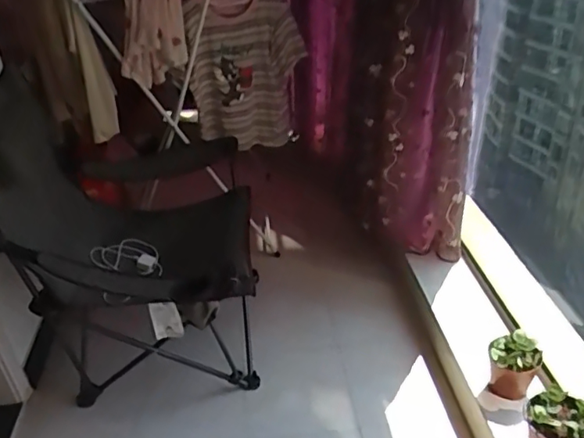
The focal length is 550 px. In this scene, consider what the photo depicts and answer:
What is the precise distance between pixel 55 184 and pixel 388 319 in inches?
43.09

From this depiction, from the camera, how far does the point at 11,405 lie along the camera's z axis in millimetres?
1517

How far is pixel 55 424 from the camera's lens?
1498 millimetres

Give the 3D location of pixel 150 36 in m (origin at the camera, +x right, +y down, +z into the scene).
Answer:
(-0.407, -0.524, 1.574)

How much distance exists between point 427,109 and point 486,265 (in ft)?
1.794

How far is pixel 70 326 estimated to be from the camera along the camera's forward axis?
1424 mm

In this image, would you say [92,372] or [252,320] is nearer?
[92,372]

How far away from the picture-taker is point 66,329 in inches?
56.17

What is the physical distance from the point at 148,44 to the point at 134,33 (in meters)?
0.054

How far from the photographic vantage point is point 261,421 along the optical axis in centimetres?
151.7

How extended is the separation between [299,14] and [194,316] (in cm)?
153.5

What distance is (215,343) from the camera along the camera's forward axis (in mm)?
1511

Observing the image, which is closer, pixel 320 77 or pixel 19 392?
pixel 19 392

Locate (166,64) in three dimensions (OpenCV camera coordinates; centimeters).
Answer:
(-38.5, -47.4, 168.6)

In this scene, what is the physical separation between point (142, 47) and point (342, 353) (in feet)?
3.575

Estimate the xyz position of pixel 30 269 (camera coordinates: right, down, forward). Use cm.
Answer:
(-64.2, 12.4, 133.9)

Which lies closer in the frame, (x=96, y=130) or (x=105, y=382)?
(x=105, y=382)

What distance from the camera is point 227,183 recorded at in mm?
1933

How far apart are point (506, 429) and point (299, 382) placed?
58.4cm

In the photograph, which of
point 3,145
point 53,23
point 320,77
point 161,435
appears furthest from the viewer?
point 320,77

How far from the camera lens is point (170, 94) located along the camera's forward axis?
184.8cm

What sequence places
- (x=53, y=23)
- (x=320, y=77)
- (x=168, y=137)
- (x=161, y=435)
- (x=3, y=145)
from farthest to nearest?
(x=320, y=77)
(x=168, y=137)
(x=53, y=23)
(x=161, y=435)
(x=3, y=145)

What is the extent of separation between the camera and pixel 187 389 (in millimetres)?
1584
